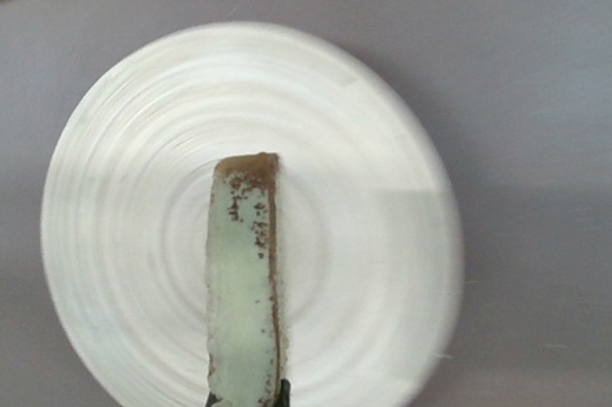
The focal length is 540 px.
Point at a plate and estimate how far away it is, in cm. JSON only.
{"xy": [370, 231], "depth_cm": 35.4}
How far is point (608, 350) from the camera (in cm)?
34.1
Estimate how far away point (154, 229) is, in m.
0.403
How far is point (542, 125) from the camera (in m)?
0.335
